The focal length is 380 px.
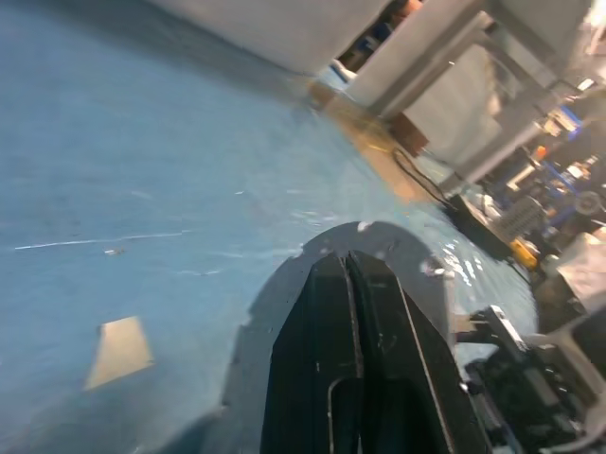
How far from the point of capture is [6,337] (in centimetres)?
13.5

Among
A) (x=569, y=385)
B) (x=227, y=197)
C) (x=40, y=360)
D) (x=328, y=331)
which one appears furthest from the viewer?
(x=227, y=197)

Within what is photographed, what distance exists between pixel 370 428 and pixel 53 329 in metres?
0.140

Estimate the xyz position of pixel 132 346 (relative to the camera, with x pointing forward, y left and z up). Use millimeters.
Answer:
(164, 76, -51)

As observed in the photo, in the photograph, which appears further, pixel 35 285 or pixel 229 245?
pixel 229 245

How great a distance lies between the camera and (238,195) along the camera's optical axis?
1.023ft

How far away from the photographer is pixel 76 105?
24.5 cm

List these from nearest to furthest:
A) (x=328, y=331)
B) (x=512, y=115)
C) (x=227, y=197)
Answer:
1. (x=328, y=331)
2. (x=227, y=197)
3. (x=512, y=115)

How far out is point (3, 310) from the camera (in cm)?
14.0

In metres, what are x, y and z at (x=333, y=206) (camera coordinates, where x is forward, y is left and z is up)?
(0.433, -0.037, 0.029)

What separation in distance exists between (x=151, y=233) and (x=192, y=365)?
8.2 centimetres

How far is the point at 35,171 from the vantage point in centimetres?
19.0

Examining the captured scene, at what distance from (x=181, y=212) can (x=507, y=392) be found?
0.230 m

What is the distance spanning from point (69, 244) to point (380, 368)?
17.0 centimetres

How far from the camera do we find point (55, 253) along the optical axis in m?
0.168

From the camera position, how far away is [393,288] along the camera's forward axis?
77mm

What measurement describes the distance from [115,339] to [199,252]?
83mm

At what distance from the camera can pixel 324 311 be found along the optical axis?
0.234 feet

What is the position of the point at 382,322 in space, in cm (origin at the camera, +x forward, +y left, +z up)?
(6.8, -1.5, -1.7)

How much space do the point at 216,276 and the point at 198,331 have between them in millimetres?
44

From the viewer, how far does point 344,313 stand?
71mm

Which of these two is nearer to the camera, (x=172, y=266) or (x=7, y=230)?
(x=7, y=230)

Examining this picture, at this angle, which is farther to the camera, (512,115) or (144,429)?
(512,115)
